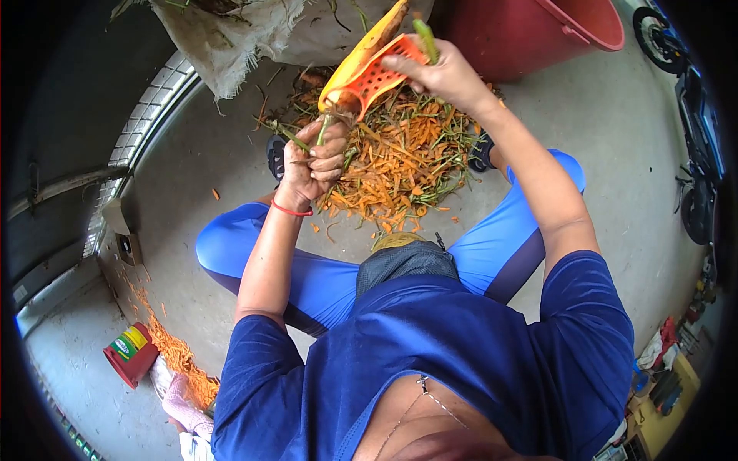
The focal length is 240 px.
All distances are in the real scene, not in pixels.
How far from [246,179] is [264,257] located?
2.085ft

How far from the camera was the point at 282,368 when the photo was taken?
0.198 meters

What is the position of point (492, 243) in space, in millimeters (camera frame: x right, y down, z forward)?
(229, 23, 401)

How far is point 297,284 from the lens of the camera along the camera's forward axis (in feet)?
1.358

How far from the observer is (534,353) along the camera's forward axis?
0.142m

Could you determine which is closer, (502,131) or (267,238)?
(502,131)

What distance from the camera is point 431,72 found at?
196 mm

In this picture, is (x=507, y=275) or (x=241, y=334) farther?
(x=507, y=275)

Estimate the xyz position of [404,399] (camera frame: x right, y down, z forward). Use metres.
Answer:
(0.028, 0.140, 0.159)

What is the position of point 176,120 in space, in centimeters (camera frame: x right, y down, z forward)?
(-89.9, -51.2, 72.6)

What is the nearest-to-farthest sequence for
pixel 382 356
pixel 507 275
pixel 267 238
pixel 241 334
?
pixel 382 356
pixel 241 334
pixel 267 238
pixel 507 275

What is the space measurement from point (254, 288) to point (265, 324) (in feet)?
0.223

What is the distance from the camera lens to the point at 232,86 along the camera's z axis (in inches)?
15.60

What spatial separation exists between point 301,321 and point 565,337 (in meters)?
0.418

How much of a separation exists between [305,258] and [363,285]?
0.123 m

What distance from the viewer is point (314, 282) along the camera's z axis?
437mm

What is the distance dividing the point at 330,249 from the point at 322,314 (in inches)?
18.65

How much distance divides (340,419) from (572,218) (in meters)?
0.343

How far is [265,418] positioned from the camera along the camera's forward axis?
0.132 m

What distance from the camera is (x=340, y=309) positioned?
43.8 centimetres

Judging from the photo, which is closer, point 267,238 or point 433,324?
point 433,324

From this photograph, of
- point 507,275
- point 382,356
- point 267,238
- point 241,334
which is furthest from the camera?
point 507,275

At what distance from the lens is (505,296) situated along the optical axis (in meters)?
0.406
